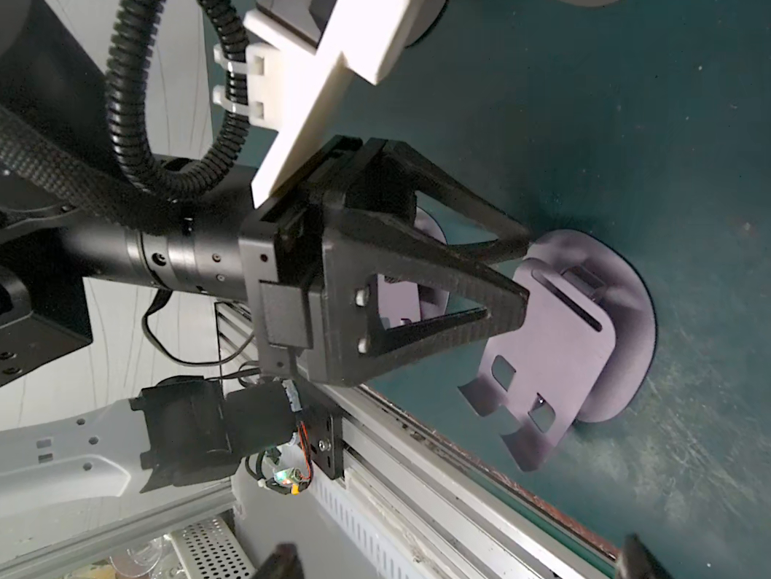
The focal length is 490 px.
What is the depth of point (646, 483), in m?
0.221
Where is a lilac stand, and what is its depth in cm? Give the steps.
Position in the image: (562, 370)
Endpoints: (515, 460), (614, 252)
Span in pixels = √((614 − 515)² + (460 − 252)²) = 230 px
Physical span ≈ 11.8 cm
Distance = focal length × physical span ÷ span in pixels = 490 × 11.8 ÷ 230 = 25.1 cm
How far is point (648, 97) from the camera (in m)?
0.201
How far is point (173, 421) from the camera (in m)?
0.427
